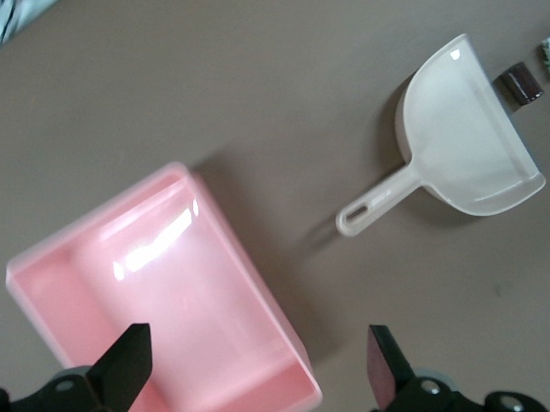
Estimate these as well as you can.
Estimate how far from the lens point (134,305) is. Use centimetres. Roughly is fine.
53

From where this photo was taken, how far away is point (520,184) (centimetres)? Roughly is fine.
51

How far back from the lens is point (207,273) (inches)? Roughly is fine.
21

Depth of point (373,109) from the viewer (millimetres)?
508

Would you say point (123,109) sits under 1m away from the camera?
yes

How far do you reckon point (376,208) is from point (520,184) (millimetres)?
228

